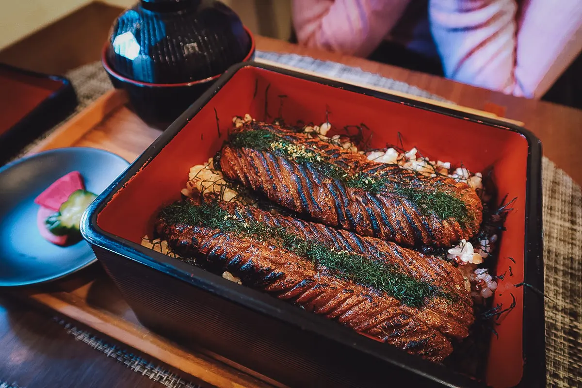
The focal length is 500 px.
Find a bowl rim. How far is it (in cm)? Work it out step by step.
Location: (175, 85)
Endpoints: (109, 74), (253, 53)
Span in the image = √((253 - 109)² + (74 - 53)²) = 146 px
True span ≈ 9.4 cm
Distance = focal length · true span / span in the image = 500 · 9.4 / 146 = 32.2 cm
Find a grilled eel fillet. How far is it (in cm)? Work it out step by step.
Location: (325, 283)
Endpoints: (157, 218), (469, 323)
Span in the image = √((469 - 157)² + (323 - 218)²) = 329 px
True span ≈ 15.5 cm
Distance = focal length · true span / span in the image = 500 · 15.5 / 329 = 23.6 cm
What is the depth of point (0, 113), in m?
0.366
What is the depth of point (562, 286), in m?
0.282
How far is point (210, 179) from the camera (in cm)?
29.4
